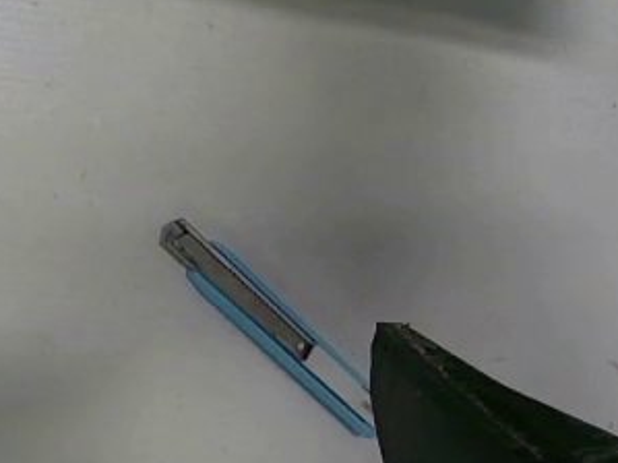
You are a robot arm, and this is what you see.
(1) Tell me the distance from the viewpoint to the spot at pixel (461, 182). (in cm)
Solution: 38.8 cm
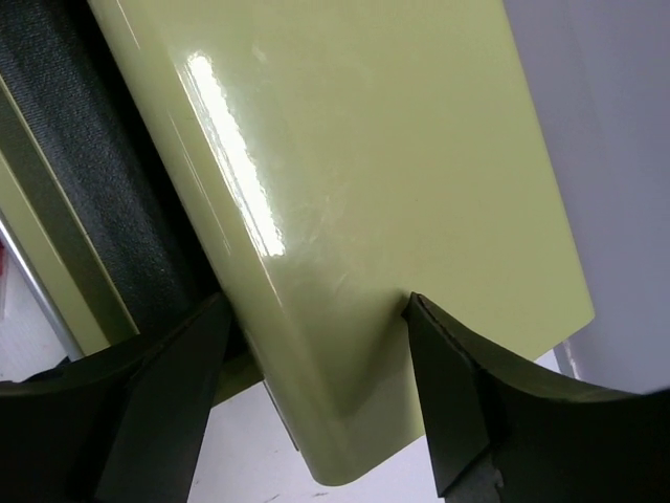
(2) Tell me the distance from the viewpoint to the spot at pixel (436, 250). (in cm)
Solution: 15.2 cm
